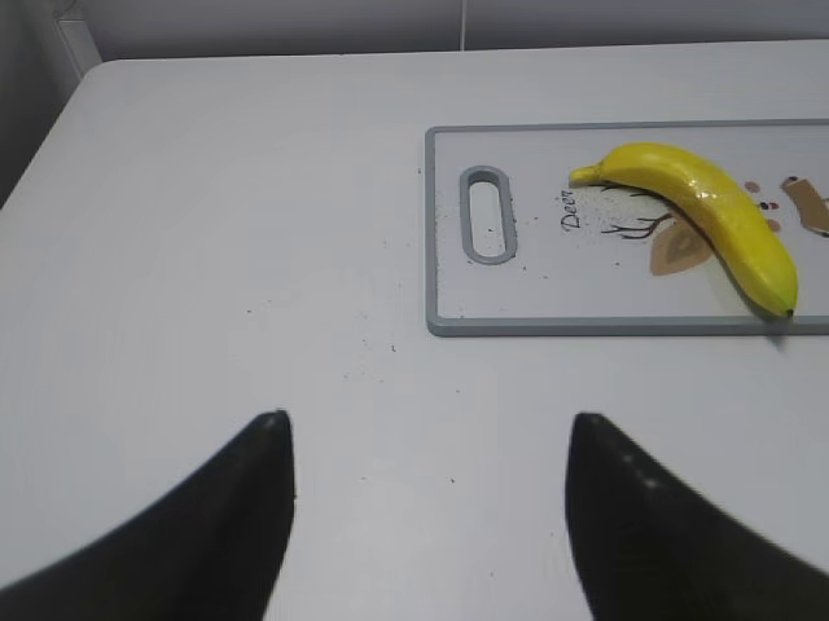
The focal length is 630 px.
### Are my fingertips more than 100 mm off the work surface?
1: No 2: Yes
2

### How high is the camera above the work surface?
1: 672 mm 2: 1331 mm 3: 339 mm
3

